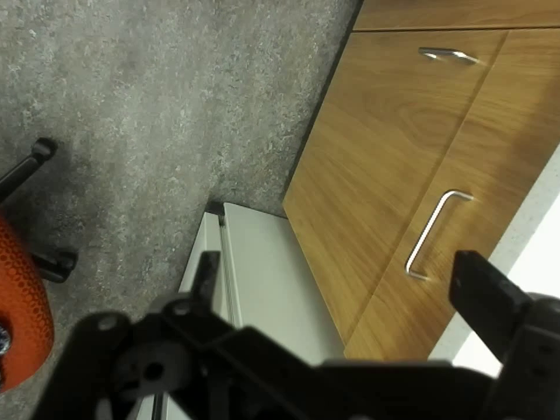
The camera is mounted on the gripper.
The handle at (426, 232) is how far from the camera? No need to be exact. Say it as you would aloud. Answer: forty-eight centimetres
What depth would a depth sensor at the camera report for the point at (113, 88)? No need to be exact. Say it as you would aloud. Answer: one hundred eight centimetres
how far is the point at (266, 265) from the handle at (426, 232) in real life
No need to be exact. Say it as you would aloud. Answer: forty-nine centimetres
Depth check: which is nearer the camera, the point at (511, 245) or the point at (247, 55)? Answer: the point at (511, 245)
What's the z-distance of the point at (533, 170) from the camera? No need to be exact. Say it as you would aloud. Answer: forty centimetres
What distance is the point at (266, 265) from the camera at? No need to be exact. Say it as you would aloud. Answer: ninety-two centimetres
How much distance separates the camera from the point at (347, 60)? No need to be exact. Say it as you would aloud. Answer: ninety-six centimetres
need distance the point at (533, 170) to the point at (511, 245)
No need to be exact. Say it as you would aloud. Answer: seven centimetres
